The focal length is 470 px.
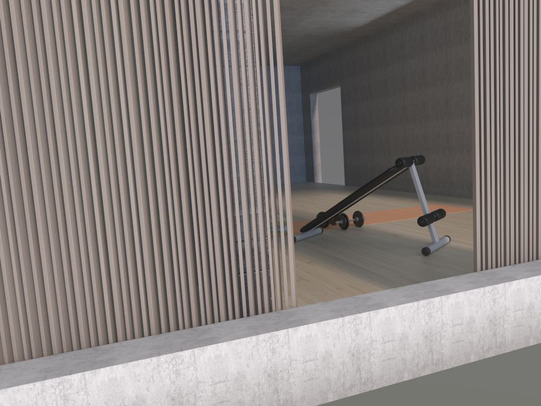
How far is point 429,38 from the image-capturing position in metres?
6.97

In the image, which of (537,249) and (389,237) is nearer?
(537,249)

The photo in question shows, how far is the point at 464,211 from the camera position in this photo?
217 inches

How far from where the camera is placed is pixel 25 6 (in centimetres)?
146

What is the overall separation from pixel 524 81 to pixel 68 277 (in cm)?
214

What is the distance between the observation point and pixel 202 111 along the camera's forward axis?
169 centimetres

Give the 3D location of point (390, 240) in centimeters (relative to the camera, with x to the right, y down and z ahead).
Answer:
(106, 34, 417)

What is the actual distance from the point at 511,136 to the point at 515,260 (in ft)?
1.98

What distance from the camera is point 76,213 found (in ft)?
5.11

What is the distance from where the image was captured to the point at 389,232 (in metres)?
4.55

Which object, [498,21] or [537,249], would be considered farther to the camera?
[537,249]

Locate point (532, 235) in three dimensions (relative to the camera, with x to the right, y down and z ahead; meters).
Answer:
(1.30, 0.16, 2.32)

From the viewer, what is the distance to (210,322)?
5.77 feet

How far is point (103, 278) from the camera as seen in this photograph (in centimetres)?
160

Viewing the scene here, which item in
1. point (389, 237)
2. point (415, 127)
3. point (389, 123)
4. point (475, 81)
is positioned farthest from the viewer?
point (389, 123)

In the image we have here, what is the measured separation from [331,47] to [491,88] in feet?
25.0

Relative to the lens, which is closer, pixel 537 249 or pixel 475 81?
pixel 475 81

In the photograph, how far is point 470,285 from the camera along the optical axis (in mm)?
1975

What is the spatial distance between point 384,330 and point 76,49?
1.48 m

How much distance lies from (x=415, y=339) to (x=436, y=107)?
19.1 ft

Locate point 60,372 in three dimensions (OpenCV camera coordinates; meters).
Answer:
(-0.63, 0.51, 1.41)

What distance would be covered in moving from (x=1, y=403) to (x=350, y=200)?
3.08 m

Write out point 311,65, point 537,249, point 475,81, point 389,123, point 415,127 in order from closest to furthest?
1. point 475,81
2. point 537,249
3. point 415,127
4. point 389,123
5. point 311,65
